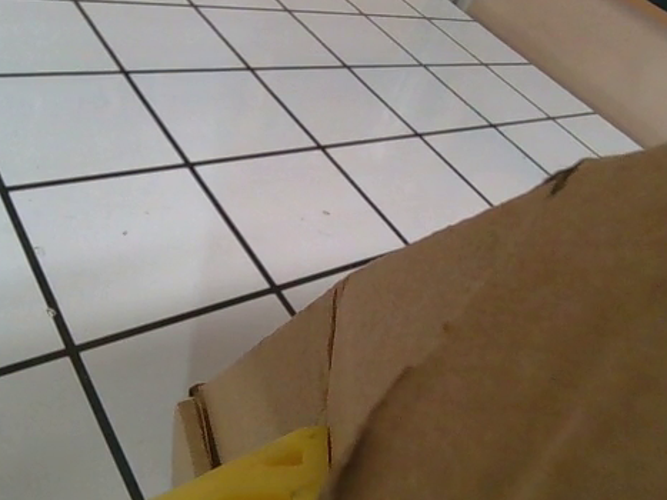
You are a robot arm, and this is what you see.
how much further is point 594,50 than point 70,203 from the cam
Answer in centimeters. Tell me briefly.
Just about 38.3cm.
how much further is point 133,183 than point 46,320 from the cam
Answer in centimeters. Tell me briefly.
Just about 7.5cm.
how much further is point 144,170 than point 99,380 from the cam
Answer in centimeters. Tell me briefly.
Just about 9.5cm.
Depth reading at point 130,376? Answer in centimeters. Tell me briefly.
Around 22.4cm.
